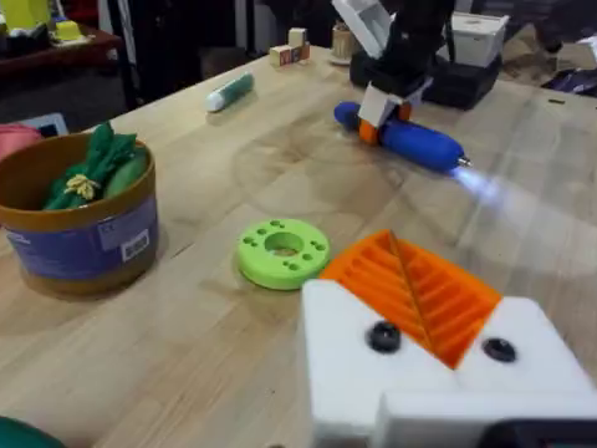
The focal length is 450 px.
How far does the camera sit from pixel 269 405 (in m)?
0.316

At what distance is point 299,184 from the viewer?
0.559 meters

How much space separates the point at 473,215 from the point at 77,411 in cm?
42.8

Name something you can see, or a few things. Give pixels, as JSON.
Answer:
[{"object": "white mount", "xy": [347, 361]}]

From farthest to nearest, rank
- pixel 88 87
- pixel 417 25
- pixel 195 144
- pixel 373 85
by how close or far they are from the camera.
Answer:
pixel 88 87 > pixel 195 144 > pixel 373 85 > pixel 417 25

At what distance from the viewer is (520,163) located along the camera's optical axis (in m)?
0.620

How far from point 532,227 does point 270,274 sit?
30.1cm

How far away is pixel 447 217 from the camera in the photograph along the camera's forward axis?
512 millimetres

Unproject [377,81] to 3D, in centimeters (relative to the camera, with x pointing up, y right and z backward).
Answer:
(17.6, 9.7, -56.8)

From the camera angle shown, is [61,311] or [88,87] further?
[88,87]

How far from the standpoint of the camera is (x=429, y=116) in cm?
74.6

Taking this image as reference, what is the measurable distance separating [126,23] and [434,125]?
2.556m

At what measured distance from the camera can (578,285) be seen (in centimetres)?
42.8

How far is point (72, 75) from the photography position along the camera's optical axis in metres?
3.490

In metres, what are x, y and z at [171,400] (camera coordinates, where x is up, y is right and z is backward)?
(-0.124, -0.090, -0.315)

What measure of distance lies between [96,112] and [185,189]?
8.876 feet

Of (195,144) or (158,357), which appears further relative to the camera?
(195,144)

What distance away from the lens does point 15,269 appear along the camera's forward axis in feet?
1.375
